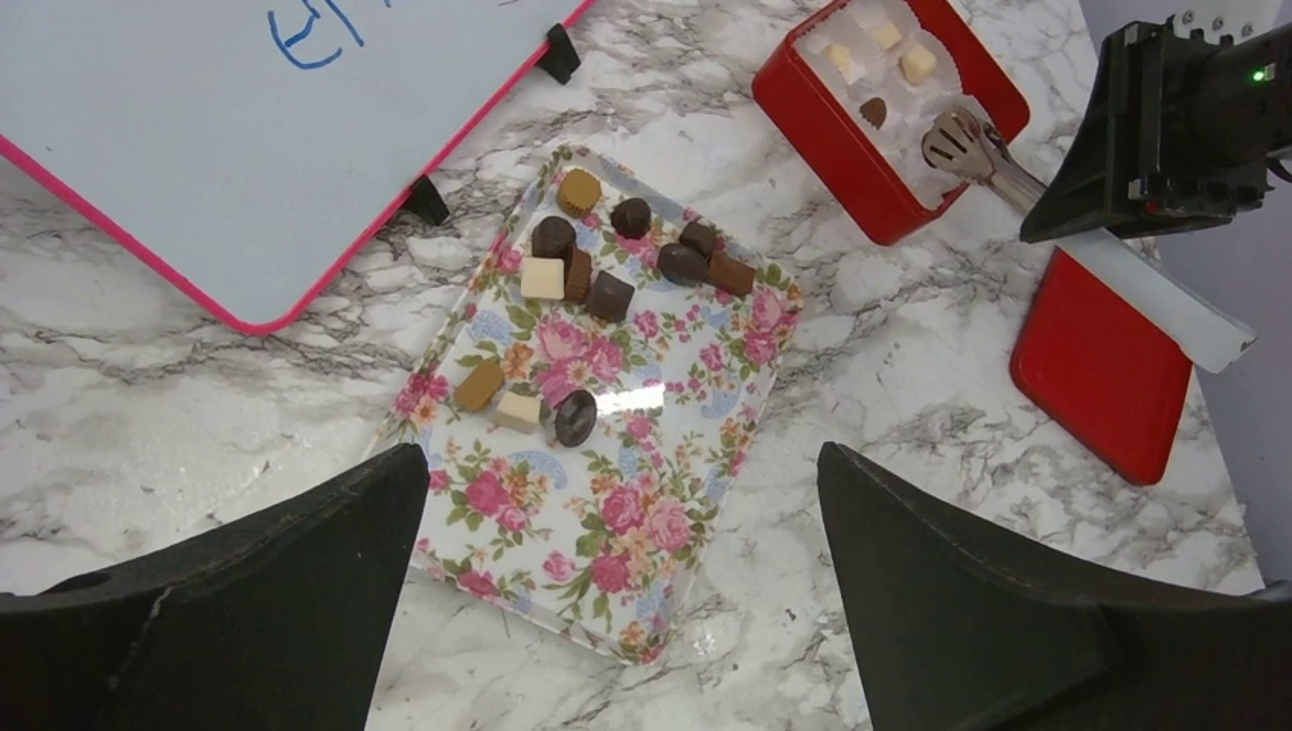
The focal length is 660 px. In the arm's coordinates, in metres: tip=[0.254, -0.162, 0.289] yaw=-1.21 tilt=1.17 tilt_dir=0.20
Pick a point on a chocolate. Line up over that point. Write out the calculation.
Chocolate: at (611, 293)
Going straight down, the gripper lands at: (482, 518)
Error right in the image ≈ 0.072 m
Error up in the image ≈ 0.145 m
Image right, in the arm's axes = (cos(yaw), sin(yaw)) = (cos(-1.21), sin(-1.21)) = (0.353, -0.936)
Image up, in the arm's axes = (-sin(yaw), cos(yaw)) = (0.936, 0.353)
Move = error right × image right + error up × image up = 0.072 × (0.353, -0.936) + 0.145 × (0.936, 0.353) = (0.161, -0.016) m
Target = tip + move = (0.254, -0.162) + (0.161, -0.016) = (0.415, -0.178) m
Distance to move = √(0.161² + (-0.016)²) = 0.162 m
Lined up before moving (within 0.02 m)? 0.162 ≥ 0.02, so no
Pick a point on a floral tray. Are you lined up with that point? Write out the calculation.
Floral tray: at (567, 532)
Going straight down, the gripper lands at: (482, 518)
Error right in the image ≈ 0.053 m
Error up in the image ≈ -0.007 m
Image right, in the arm's axes = (cos(yaw), sin(yaw)) = (cos(-1.21), sin(-1.21)) = (0.353, -0.936)
Image up, in the arm's axes = (-sin(yaw), cos(yaw)) = (0.936, 0.353)
Move = error right × image right + error up × image up = 0.053 × (0.353, -0.936) + (-0.007) × (0.936, 0.353) = (0.012, -0.052) m
Target = tip + move = (0.254, -0.162) + (0.012, -0.052) = (0.266, -0.214) m
Distance to move = √(0.012² + (-0.052)²) = 0.053 m
Lined up (within 0.02 m)? 0.053 ≥ 0.02, so no
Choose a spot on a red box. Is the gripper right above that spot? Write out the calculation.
Red box: at (791, 95)
Going straight down, the gripper lands at: (482, 518)
Error right in the image ≈ 0.211 m
Error up in the image ≈ 0.323 m
Image right, in the arm's axes = (cos(yaw), sin(yaw)) = (cos(-1.21), sin(-1.21)) = (0.353, -0.936)
Image up, in the arm's axes = (-sin(yaw), cos(yaw)) = (0.936, 0.353)
Move = error right × image right + error up × image up = 0.211 × (0.353, -0.936) + 0.323 × (0.936, 0.353) = (0.377, -0.083) m
Target = tip + move = (0.254, -0.162) + (0.377, -0.083) = (0.631, -0.245) m
Distance to move = √(0.377² + (-0.083)²) = 0.386 m
Lined up (within 0.02 m)? 0.386 ≥ 0.02, so no
